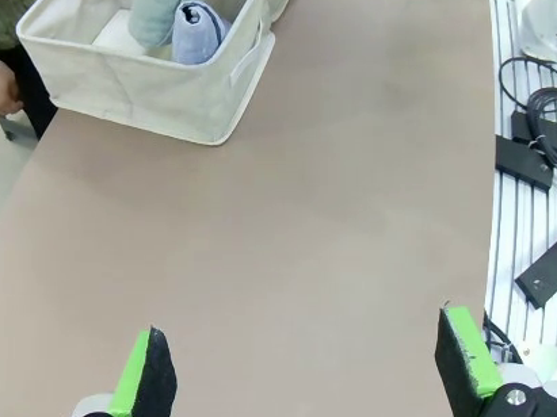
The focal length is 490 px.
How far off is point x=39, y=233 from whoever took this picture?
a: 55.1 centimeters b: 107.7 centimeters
a
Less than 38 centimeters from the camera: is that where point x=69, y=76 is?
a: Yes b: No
b
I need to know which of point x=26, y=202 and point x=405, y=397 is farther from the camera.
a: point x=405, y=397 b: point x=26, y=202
b
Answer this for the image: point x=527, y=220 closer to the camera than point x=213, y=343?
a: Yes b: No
b
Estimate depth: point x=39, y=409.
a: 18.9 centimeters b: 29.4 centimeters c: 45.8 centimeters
c
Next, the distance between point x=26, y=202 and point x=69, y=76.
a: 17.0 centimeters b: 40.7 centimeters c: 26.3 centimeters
a
